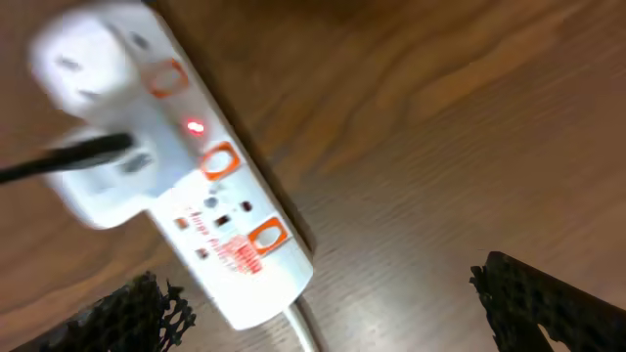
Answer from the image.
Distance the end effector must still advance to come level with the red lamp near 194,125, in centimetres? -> 10.0 cm.
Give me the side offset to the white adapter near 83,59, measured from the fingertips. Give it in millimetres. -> 119 mm to the left, more or less.
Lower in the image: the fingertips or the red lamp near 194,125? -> The fingertips are lower in the image.
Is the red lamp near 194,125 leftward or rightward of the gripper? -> It's left for the red lamp near 194,125.
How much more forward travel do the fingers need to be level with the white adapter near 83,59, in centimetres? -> 10.2 cm or so.
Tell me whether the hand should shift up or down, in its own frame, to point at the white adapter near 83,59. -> It's up.
